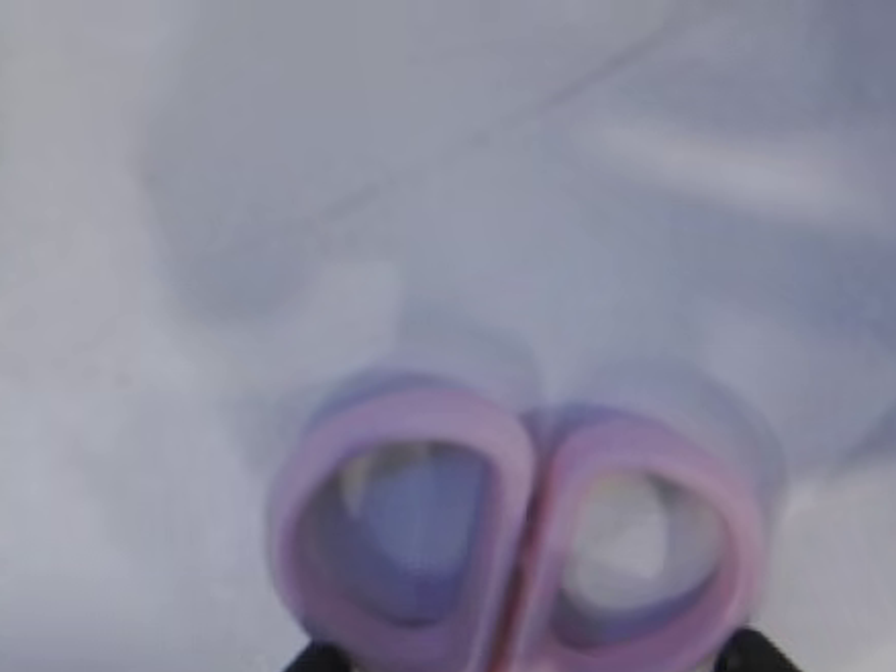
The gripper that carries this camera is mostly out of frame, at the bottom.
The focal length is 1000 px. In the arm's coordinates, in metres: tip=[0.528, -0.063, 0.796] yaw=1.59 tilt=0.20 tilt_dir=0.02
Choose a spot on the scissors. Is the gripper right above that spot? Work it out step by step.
Scissors: at (484, 658)
Where the gripper would land: (527, 661)
Offset right in the picture ~ -0.006 m
Offset up in the picture ~ 0.002 m
Picture right, in the arm's axes = (cos(yaw), sin(yaw)) = (cos(1.59), sin(1.59)) = (-0.019, 1.000)
Picture up, in the arm's axes = (-sin(yaw), cos(yaw)) = (-1.000, -0.019)
Move = offset right * picture right + offset up * picture up = -0.006 * (-0.019, 1.000) + 0.002 * (-1.000, -0.019) = (-0.002, -0.006) m
Target = tip + move = (0.528, -0.063) + (-0.002, -0.006) = (0.526, -0.069) m
Length of the move = sqrt((-0.002)**2 + (-0.006)**2) = 0.006 m
Lined up (within 0.02 m)? 0.006 < 0.02, so yes
